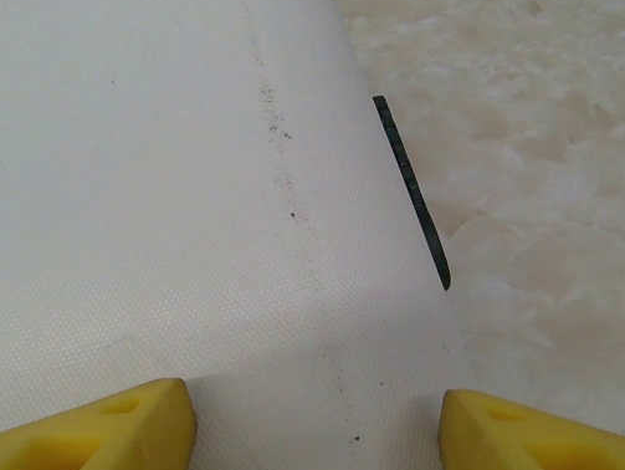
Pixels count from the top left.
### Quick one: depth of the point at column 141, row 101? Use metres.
0.135

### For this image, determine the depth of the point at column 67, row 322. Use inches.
4.1

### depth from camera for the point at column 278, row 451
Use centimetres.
9.8

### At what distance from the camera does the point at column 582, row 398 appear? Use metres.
0.277

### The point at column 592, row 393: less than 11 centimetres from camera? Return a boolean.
False

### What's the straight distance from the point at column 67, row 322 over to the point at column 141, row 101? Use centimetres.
6.4

